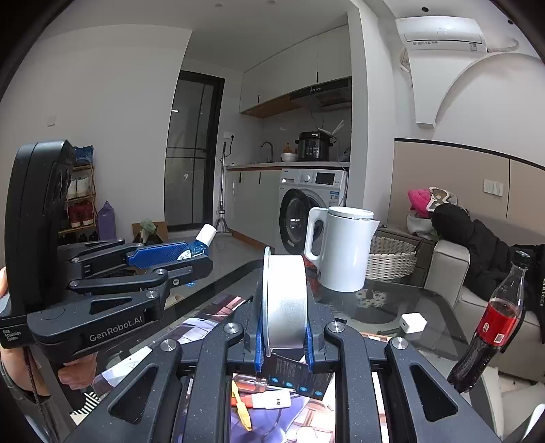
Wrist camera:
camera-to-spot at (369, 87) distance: 105.6 cm
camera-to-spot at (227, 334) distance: 7.5 cm
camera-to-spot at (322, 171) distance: 140.8 cm
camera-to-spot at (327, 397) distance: 22.8 cm
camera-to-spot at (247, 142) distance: 269.0 cm
